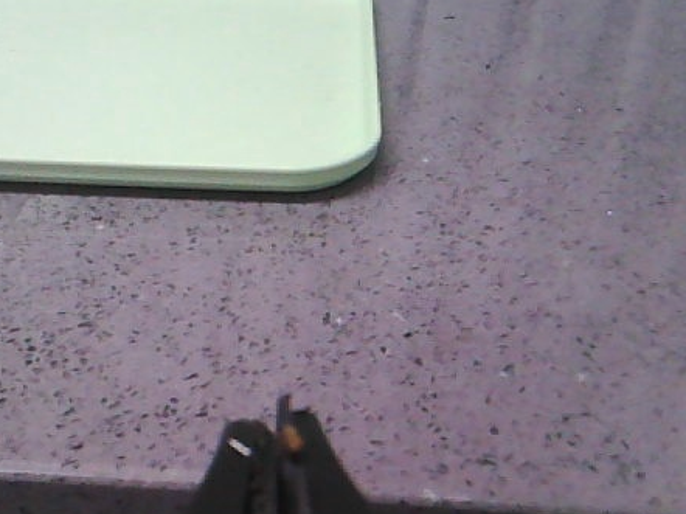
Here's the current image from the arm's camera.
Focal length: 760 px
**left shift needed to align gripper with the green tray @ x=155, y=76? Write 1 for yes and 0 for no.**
1

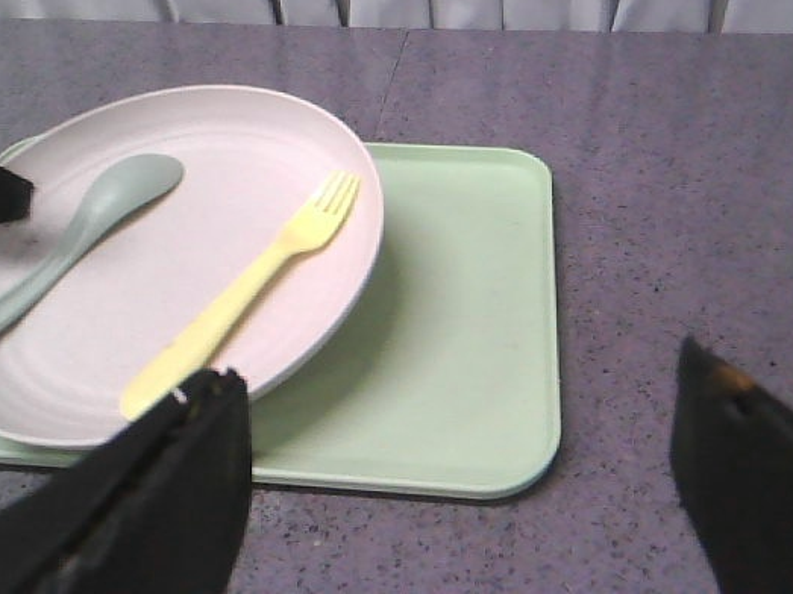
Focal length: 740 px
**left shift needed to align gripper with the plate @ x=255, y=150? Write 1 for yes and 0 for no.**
1

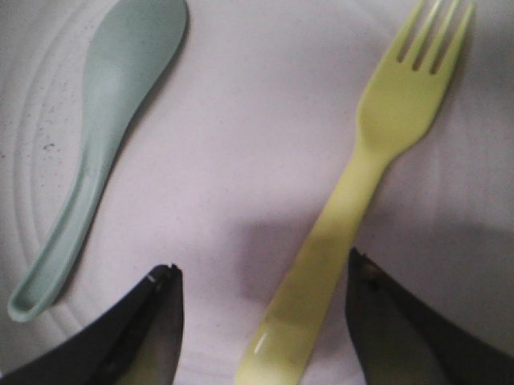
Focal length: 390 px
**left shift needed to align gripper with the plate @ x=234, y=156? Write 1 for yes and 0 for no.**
1

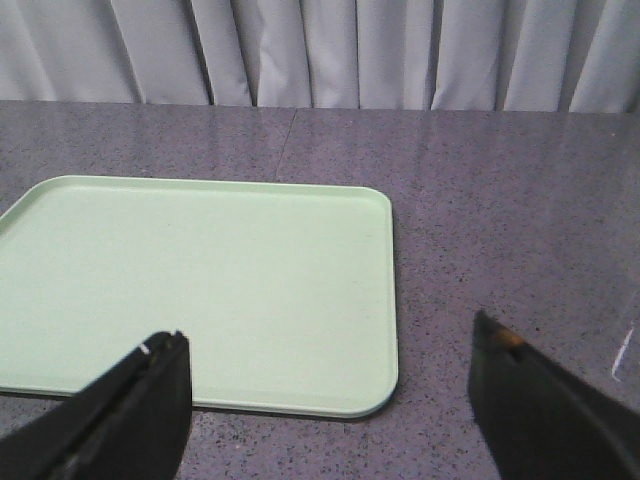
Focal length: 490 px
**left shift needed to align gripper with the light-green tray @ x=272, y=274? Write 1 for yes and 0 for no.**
1

